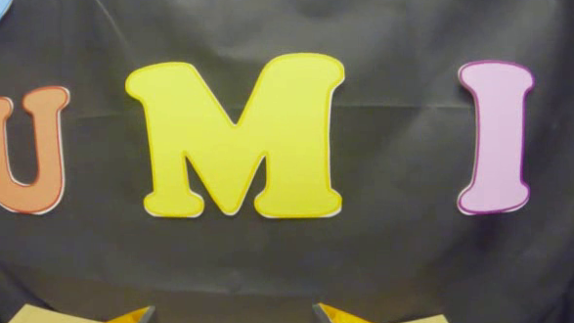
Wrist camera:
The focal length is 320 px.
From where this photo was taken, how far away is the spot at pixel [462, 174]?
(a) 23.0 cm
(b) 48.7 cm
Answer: b
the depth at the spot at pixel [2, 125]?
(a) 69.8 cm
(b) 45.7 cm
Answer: b
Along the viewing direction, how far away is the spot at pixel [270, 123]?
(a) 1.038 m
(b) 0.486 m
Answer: b
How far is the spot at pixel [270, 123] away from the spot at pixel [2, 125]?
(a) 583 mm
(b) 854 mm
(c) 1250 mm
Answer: a
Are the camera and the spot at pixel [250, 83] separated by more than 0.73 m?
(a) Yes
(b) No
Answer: b
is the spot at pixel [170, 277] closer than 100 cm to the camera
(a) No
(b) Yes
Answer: b
